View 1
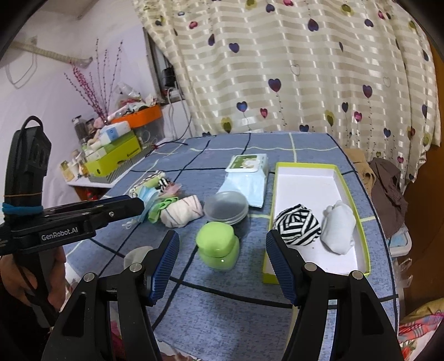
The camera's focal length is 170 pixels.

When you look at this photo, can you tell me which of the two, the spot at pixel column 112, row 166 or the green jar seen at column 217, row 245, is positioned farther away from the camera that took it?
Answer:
the spot at pixel column 112, row 166
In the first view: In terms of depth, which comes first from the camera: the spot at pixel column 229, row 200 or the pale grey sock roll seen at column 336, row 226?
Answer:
the pale grey sock roll seen at column 336, row 226
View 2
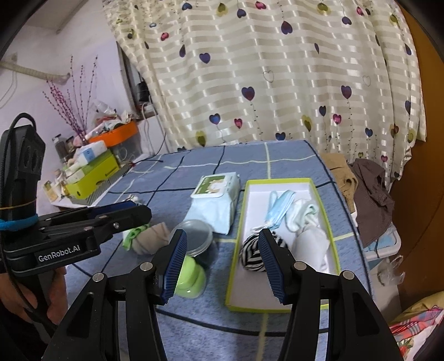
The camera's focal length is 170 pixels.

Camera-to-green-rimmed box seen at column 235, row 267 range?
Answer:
23.5 centimeters
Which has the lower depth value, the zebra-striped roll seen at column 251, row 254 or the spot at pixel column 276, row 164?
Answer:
the zebra-striped roll seen at column 251, row 254
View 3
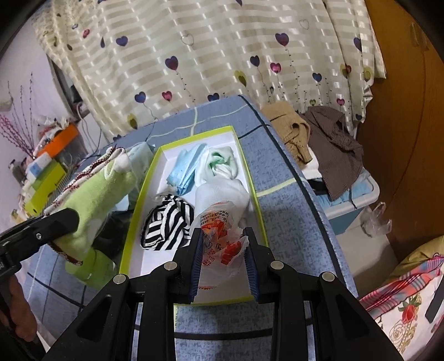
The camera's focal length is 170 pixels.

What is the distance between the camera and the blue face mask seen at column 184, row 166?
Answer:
23.8 centimeters
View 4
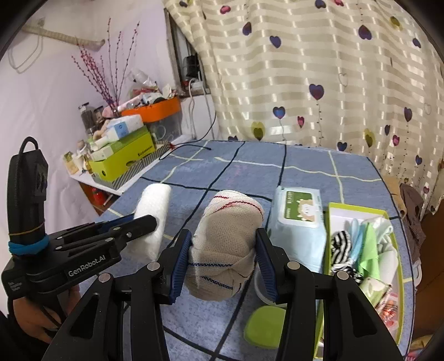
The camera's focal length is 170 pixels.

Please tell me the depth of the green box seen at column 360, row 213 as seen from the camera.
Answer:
26.3 centimeters
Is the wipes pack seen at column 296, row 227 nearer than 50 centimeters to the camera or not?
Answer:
yep
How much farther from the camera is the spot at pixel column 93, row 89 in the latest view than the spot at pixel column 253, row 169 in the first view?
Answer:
44.3 centimeters
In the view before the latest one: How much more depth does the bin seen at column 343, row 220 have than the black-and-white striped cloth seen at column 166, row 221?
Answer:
38.3 centimeters
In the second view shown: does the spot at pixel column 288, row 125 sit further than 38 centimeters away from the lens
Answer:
yep
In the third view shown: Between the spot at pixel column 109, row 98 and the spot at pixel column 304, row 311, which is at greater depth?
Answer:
the spot at pixel column 109, row 98
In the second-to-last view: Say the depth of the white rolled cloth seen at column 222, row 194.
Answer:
16.1 centimeters
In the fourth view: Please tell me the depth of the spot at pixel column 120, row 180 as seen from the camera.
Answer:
52.3 centimeters
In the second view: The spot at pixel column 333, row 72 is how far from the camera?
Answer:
47.6 centimeters
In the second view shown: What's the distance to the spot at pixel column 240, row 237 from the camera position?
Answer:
27.3 centimeters
